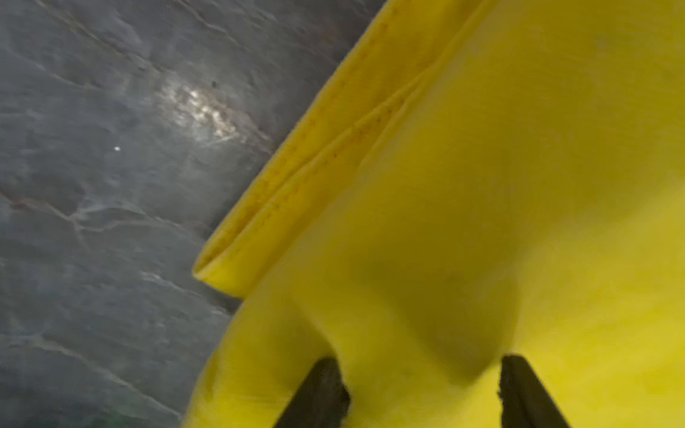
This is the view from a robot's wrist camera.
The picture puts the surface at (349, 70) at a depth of 0.096 m.
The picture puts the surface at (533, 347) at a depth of 0.108 m.
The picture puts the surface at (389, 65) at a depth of 0.094 m.
